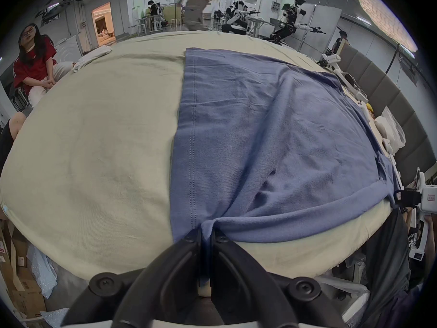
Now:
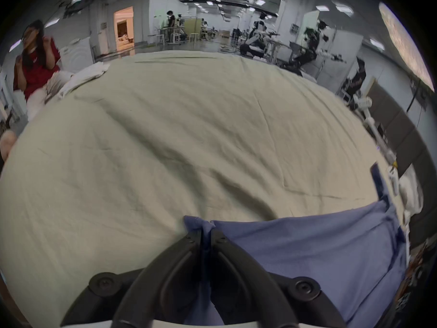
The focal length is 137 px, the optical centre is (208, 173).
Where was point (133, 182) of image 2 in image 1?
[164, 66]
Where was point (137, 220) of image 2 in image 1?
[169, 71]
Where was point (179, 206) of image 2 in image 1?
[187, 67]
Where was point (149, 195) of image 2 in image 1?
[173, 66]
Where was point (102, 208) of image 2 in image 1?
[148, 73]
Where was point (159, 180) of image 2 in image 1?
[177, 64]
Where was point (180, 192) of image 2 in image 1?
[187, 65]
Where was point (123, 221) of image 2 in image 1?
[161, 73]
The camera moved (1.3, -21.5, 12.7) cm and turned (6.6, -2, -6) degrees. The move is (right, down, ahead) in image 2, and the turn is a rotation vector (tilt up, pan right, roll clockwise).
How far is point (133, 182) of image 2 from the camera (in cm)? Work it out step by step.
In image 1: (164, 66)
Lens distortion: too large to triangulate
Depth ≈ 12.1 cm
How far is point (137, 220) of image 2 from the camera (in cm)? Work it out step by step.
In image 1: (169, 71)
Lens distortion: too large to triangulate
Depth ≈ 10.4 cm
